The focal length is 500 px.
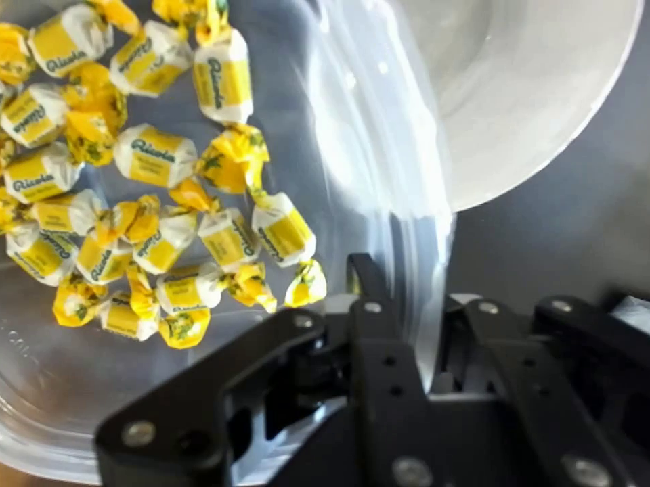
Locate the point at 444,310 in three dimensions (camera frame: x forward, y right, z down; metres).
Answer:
(0.133, 0.031, 0.018)

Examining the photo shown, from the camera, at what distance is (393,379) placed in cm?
9.3

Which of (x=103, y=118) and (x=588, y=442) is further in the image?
(x=103, y=118)

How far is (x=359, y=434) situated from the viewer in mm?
83

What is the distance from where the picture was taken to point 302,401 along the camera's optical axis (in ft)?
0.405

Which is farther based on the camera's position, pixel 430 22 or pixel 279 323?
pixel 430 22

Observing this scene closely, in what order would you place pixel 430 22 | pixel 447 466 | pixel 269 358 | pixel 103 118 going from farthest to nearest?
pixel 430 22 > pixel 103 118 > pixel 269 358 > pixel 447 466

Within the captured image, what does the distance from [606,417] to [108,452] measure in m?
0.099

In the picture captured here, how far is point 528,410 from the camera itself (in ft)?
0.278

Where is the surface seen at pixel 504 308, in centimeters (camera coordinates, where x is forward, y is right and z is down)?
(12.9, 4.5, 1.6)

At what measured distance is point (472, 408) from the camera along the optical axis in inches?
3.74

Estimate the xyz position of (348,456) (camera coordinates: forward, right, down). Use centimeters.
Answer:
(8.2, 0.4, 3.5)

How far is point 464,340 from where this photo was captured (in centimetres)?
10.7

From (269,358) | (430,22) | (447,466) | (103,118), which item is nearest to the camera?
(447,466)

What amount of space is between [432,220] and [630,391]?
0.058m

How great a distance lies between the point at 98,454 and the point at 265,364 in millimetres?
36

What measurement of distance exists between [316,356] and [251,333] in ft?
0.057

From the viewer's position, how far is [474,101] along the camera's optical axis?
299 millimetres

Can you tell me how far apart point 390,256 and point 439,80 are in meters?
0.188

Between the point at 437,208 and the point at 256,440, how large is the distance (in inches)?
2.96

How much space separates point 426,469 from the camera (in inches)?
2.77

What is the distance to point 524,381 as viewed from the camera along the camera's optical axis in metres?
0.094

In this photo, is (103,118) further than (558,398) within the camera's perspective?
Yes
